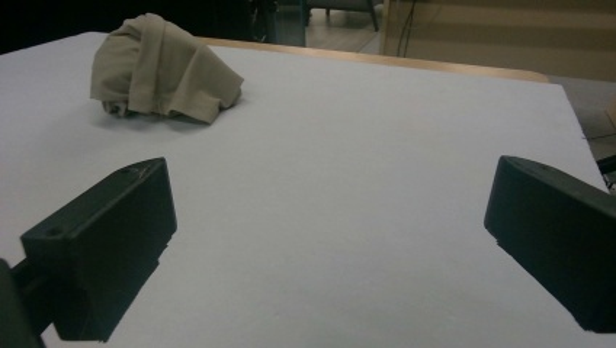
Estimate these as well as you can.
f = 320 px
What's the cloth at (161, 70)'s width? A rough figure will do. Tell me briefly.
The span of the cloth at (161, 70) from edge to edge is 9 centimetres.
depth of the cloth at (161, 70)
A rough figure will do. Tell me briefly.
Seen from the camera, the cloth at (161, 70) lies at a depth of 30 centimetres.
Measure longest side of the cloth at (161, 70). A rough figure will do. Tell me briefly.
Along its longest axis, the cloth at (161, 70) measures 14 centimetres.
